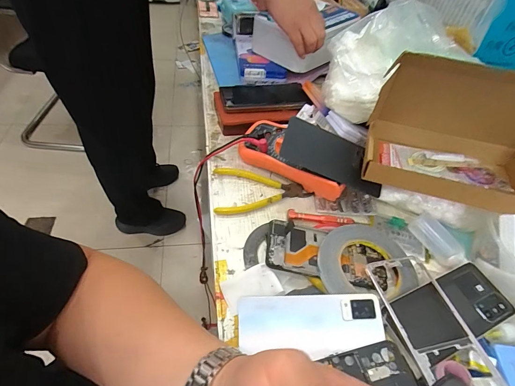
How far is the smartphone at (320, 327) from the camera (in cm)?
35.0
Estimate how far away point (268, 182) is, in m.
0.486
